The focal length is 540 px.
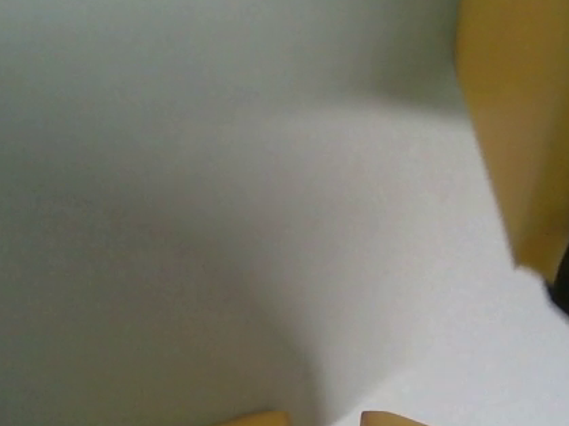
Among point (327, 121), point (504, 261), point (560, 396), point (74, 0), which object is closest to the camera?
point (74, 0)

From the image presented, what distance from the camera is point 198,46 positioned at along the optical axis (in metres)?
0.071

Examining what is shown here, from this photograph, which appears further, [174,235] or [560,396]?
[560,396]

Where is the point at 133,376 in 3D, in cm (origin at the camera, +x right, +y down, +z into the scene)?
(-2.2, 2.4, 7.7)

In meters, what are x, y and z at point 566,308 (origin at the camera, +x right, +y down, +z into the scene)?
(0.031, 0.011, 0.056)

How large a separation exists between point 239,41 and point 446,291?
64mm

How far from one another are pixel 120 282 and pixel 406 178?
0.167 ft

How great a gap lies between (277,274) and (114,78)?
3.8 centimetres

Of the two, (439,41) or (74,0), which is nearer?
(74,0)

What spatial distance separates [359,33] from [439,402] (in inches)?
3.13

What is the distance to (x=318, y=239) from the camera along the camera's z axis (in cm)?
8.8

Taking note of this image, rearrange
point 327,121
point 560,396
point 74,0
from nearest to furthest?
point 74,0, point 327,121, point 560,396

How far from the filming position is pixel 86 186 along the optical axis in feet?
0.222

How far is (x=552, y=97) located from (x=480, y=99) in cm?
2.1

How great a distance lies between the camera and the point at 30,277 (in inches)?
2.62

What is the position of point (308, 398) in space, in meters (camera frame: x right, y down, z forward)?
(0.004, 0.033, 0.095)

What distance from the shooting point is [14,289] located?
66mm

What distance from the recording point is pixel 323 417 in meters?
0.098

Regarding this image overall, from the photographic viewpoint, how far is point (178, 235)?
75mm

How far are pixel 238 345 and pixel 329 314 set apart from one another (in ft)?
0.057

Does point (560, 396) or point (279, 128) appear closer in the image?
point (279, 128)

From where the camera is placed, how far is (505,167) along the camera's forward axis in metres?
0.061

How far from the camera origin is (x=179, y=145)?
72 mm
